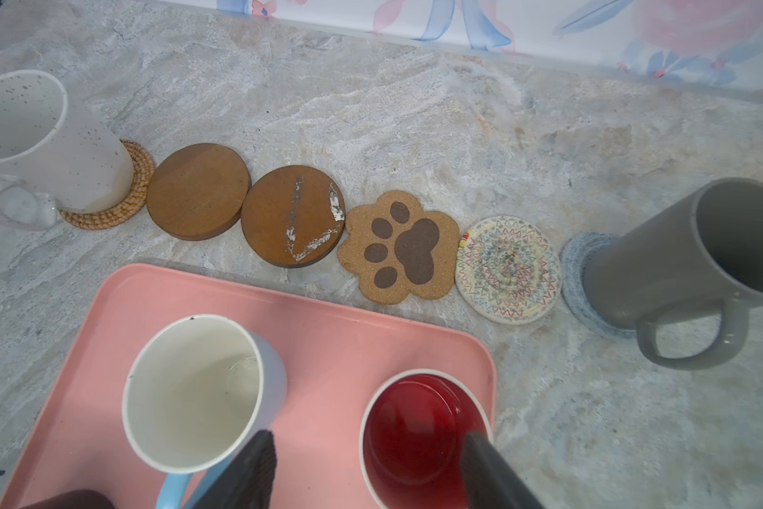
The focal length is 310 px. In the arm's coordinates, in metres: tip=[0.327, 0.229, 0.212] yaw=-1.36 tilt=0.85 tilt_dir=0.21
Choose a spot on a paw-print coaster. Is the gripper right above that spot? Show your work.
Paw-print coaster: at (399, 248)
Spot straight below the gripper: (373, 421)
Gap right in the picture ≈ 0.027 m
Gap up in the picture ≈ 0.156 m
Picture right, in the arm's axes = (cos(yaw), sin(yaw)) = (cos(-1.36), sin(-1.36)) = (0.209, -0.978)
Picture up, in the arm's axes = (-sin(yaw), cos(yaw)) = (0.978, 0.209)
Move = gap right × picture right + gap up × picture up = 0.027 × (0.209, -0.978) + 0.156 × (0.978, 0.209) = (0.158, 0.006) m
Goal = tip + move = (0.327, 0.229) + (0.158, 0.006) = (0.485, 0.235) m
Distance to move = √(0.158² + 0.006²) = 0.158 m
Lined up (within 0.02 m)? 0.158 ≥ 0.02, so no
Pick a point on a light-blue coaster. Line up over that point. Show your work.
Light-blue coaster: at (579, 261)
Spot straight below the gripper: (373, 421)
Gap right in the picture ≈ 0.212 m
Gap up in the picture ≈ 0.143 m
Picture right, in the arm's axes = (cos(yaw), sin(yaw)) = (cos(-1.36), sin(-1.36)) = (0.209, -0.978)
Picture up, in the arm's axes = (-sin(yaw), cos(yaw)) = (0.978, 0.209)
Move = gap right × picture right + gap up × picture up = 0.212 × (0.209, -0.978) + 0.143 × (0.978, 0.209) = (0.184, -0.177) m
Goal = tip + move = (0.327, 0.229) + (0.184, -0.177) = (0.511, 0.052) m
Distance to move = √(0.184² + (-0.177)²) = 0.255 m
Lined up to begin with (within 0.02 m)? 0.255 ≥ 0.02, so no
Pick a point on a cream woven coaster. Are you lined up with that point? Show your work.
Cream woven coaster: at (506, 268)
Spot straight below the gripper: (373, 421)
Gap right in the picture ≈ 0.135 m
Gap up in the picture ≈ 0.135 m
Picture right, in the arm's axes = (cos(yaw), sin(yaw)) = (cos(-1.36), sin(-1.36)) = (0.209, -0.978)
Picture up, in the arm's axes = (-sin(yaw), cos(yaw)) = (0.978, 0.209)
Move = gap right × picture right + gap up × picture up = 0.135 × (0.209, -0.978) + 0.135 × (0.978, 0.209) = (0.160, -0.104) m
Goal = tip + move = (0.327, 0.229) + (0.160, -0.104) = (0.487, 0.125) m
Distance to move = √(0.160² + (-0.104)²) = 0.191 m
Lined up (within 0.02 m)? 0.191 ≥ 0.02, so no
